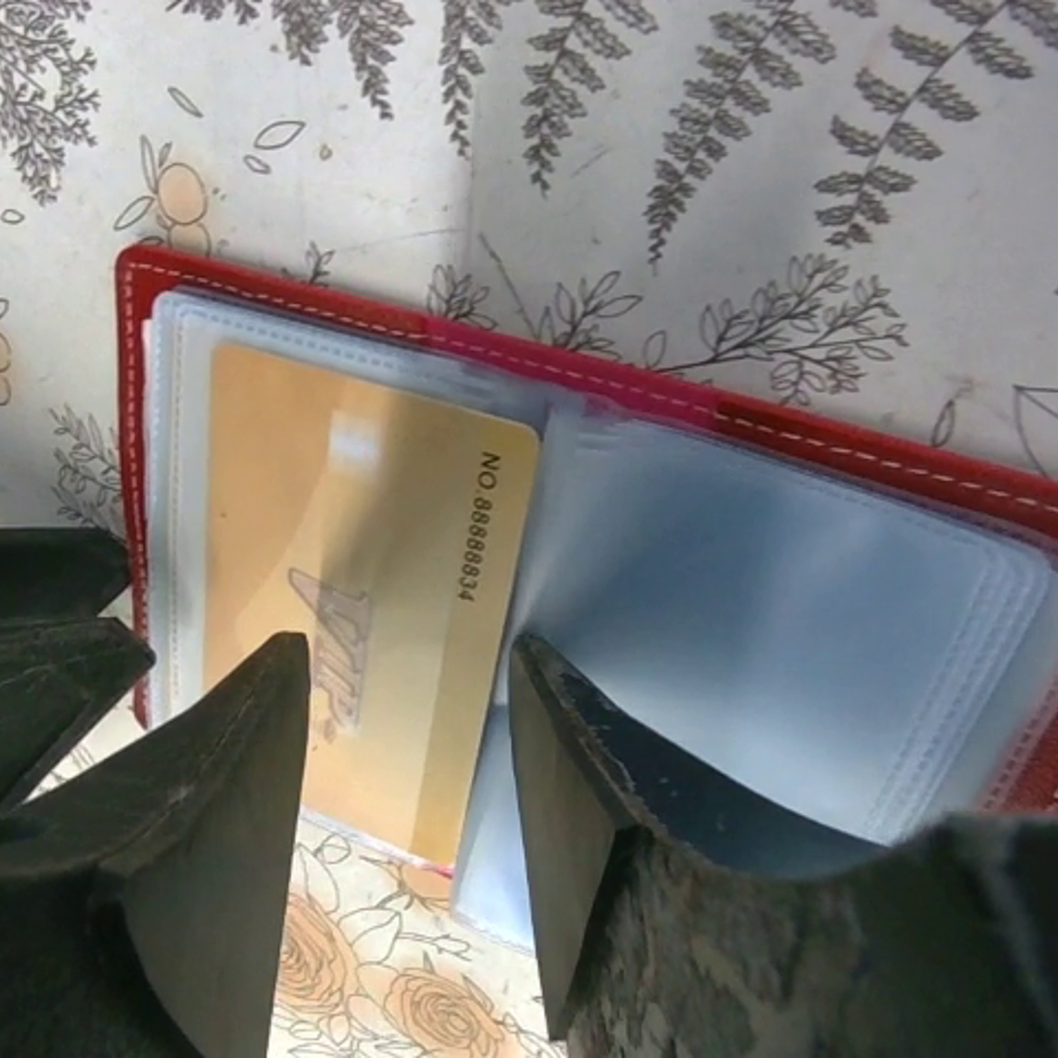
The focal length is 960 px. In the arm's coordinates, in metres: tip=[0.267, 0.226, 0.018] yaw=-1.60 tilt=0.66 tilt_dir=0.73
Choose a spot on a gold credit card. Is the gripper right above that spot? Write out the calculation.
Gold credit card: at (366, 479)
Spot straight below the gripper: (434, 632)
Gap right in the picture ≈ -0.011 m
Gap up in the picture ≈ 0.026 m
Picture right, in the arm's axes = (cos(yaw), sin(yaw)) = (cos(-1.60), sin(-1.60)) = (-0.029, -1.000)
Picture up, in the arm's axes = (-sin(yaw), cos(yaw)) = (1.000, -0.029)
Move = gap right × picture right + gap up × picture up = -0.011 × (-0.029, -1.000) + 0.026 × (1.000, -0.029) = (0.026, 0.010) m
Target = tip + move = (0.267, 0.226) + (0.026, 0.010) = (0.293, 0.236) m
Distance to move = √(0.026² + 0.010²) = 0.028 m
Lined up (within 0.02 m)? 0.028 ≥ 0.02, so no
